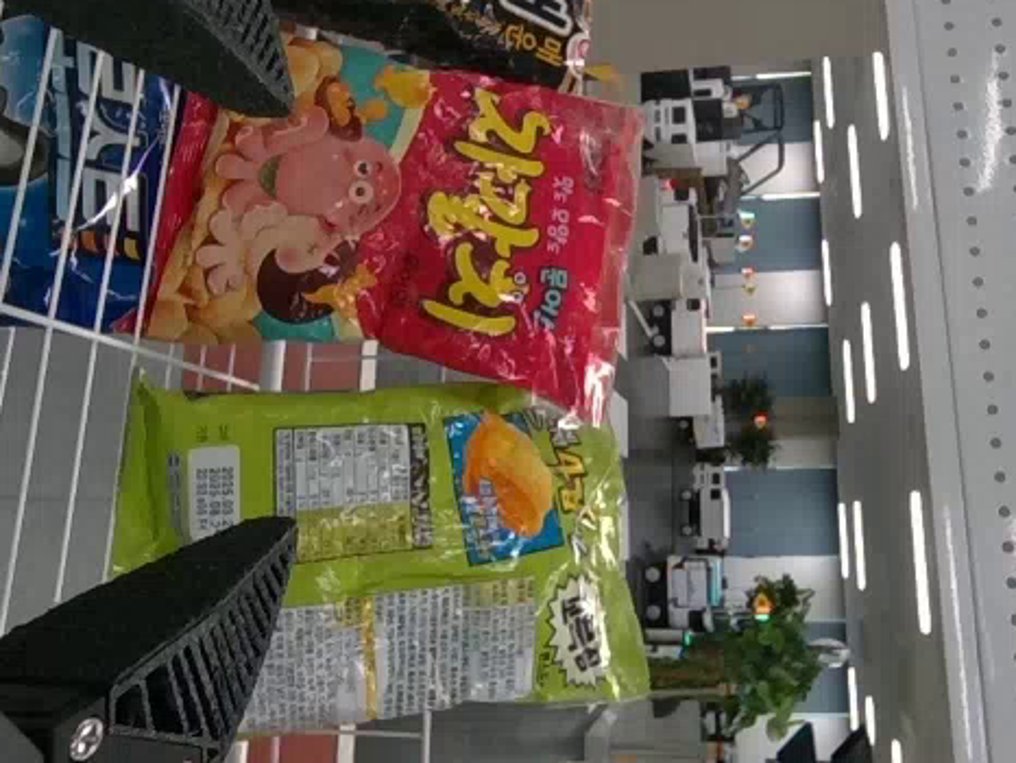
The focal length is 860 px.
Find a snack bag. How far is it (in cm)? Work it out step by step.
Location: (456, 578)
Edges: (379, 719), (381, 392)
Apparent size = √((381 - 379)² + (719 - 392)²) = 327 px
Physical size ≈ 14.2 cm
Depth = focal length × physical size / apparent size = 860 × 14.2 / 327 = 37.3 cm
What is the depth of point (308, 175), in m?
0.389
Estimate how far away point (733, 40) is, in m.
2.392
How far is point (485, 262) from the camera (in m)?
0.403
